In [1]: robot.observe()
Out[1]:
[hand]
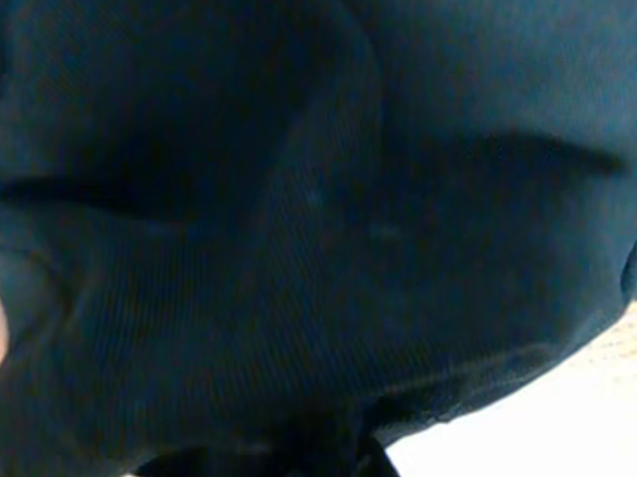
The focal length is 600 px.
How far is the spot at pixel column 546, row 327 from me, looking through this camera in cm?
About 12.4 cm.

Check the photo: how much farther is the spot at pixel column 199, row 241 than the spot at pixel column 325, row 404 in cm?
About 2.1 cm.

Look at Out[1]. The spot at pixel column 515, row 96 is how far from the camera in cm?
About 13.5 cm.

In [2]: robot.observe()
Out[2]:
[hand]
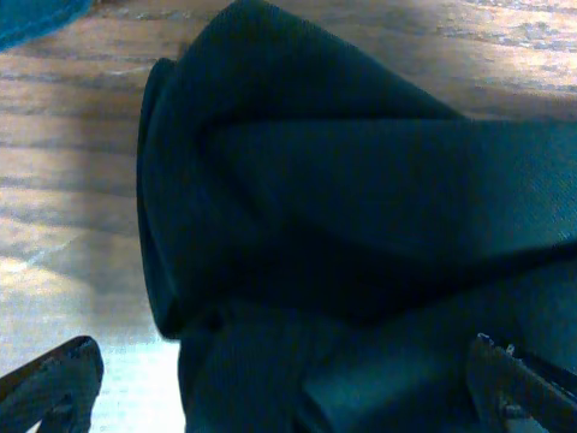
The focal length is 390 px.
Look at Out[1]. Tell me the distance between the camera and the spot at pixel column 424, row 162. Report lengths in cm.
About 13.8 cm.

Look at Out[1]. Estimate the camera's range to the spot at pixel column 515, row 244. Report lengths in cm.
About 12.9 cm.

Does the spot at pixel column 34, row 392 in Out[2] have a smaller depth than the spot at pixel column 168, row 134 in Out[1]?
Yes.

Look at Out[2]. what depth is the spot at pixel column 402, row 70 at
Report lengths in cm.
About 12.0 cm.

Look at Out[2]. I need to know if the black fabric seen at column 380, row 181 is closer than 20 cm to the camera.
Yes.

